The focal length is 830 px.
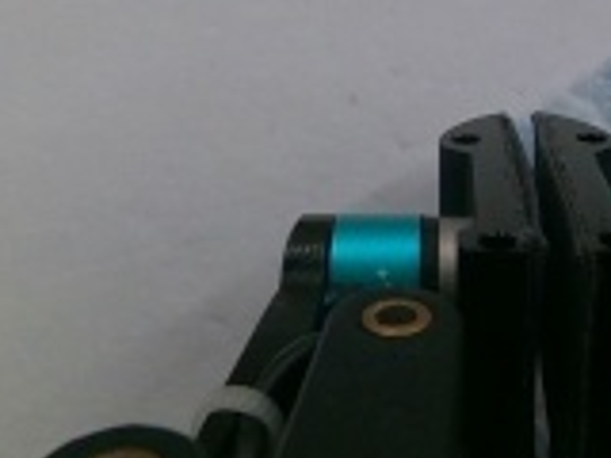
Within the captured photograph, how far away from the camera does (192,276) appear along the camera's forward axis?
0.112 m

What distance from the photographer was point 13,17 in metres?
0.132

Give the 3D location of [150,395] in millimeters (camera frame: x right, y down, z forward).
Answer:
(-18, 20, 105)

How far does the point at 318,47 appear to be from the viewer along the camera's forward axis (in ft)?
0.428

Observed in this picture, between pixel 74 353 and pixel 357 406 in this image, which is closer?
pixel 357 406

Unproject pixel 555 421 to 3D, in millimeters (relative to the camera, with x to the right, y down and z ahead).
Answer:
(25, 20, 83)

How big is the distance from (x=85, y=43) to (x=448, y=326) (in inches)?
3.28

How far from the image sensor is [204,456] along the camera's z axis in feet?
0.202

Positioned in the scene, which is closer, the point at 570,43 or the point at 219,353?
the point at 219,353

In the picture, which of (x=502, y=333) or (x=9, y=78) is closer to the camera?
(x=502, y=333)

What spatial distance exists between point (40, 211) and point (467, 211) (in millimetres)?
59

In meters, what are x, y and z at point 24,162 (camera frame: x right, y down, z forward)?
(-0.038, -0.009, 0.120)

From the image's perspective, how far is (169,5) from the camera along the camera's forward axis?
134 mm

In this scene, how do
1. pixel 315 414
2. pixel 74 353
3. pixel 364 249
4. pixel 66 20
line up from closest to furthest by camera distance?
pixel 315 414 < pixel 364 249 < pixel 74 353 < pixel 66 20

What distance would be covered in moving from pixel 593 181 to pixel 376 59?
5.6 centimetres

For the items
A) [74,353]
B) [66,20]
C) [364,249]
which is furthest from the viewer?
[66,20]

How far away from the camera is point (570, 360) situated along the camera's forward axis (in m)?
0.077

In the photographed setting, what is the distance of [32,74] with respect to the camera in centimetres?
12.7

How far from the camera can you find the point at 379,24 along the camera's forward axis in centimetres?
13.3

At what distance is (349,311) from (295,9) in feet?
0.246

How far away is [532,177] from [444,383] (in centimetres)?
3.5

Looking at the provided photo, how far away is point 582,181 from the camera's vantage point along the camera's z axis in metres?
0.082
